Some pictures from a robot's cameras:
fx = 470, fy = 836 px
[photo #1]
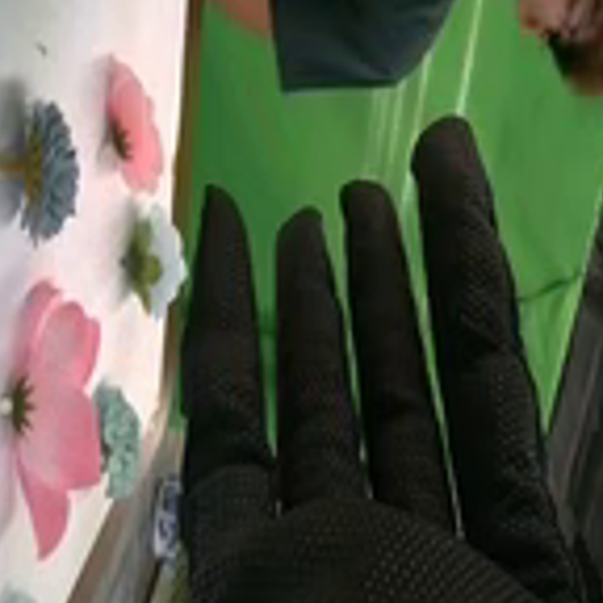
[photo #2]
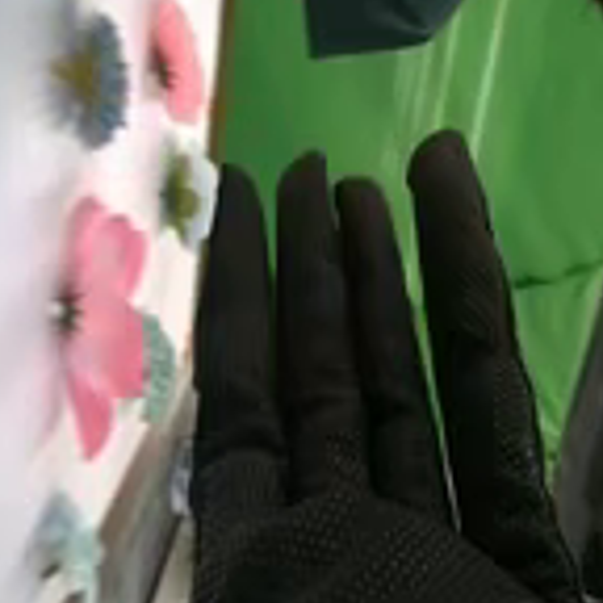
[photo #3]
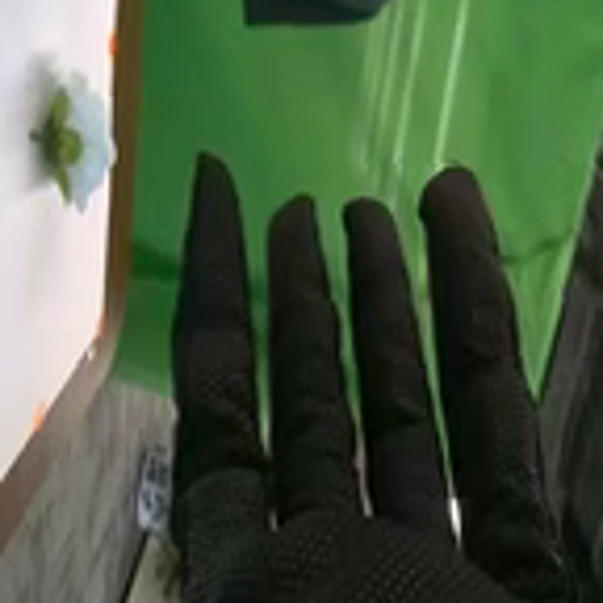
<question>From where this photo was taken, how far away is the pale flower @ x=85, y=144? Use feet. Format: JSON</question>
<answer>{"value_ft": 1.0}</answer>
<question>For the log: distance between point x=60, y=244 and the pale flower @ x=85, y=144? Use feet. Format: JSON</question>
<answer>{"value_ft": 0.2}</answer>
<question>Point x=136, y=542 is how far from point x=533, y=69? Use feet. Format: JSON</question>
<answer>{"value_ft": 9.0}</answer>
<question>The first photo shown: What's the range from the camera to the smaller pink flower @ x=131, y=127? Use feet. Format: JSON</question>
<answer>{"value_ft": 1.0}</answer>
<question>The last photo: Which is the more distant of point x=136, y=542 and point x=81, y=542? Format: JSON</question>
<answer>{"value": "point x=136, y=542"}</answer>
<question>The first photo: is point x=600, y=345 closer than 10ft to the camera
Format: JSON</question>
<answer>{"value": true}</answer>
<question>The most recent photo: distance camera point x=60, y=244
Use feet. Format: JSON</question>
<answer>{"value_ft": 1.2}</answer>
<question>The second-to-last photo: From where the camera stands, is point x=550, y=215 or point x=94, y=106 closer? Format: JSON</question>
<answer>{"value": "point x=94, y=106"}</answer>
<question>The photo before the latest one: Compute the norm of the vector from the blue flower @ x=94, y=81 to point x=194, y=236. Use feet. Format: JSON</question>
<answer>{"value_ft": 0.5}</answer>
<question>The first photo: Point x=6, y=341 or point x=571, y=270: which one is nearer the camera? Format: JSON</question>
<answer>{"value": "point x=6, y=341"}</answer>
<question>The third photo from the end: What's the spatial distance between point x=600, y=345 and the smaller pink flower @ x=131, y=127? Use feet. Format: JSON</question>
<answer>{"value_ft": 9.0}</answer>
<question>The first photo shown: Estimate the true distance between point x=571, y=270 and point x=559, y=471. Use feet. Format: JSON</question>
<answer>{"value_ft": 5.1}</answer>
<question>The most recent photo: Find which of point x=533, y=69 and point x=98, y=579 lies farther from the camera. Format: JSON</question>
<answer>{"value": "point x=98, y=579"}</answer>
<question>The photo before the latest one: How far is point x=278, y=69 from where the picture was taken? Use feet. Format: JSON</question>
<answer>{"value_ft": 4.6}</answer>
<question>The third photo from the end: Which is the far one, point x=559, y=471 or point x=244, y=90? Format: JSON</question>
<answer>{"value": "point x=559, y=471"}</answer>
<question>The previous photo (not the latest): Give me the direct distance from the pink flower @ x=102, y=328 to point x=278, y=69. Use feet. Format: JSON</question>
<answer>{"value_ft": 4.0}</answer>
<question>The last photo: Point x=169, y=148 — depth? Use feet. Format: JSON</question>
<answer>{"value_ft": 4.6}</answer>
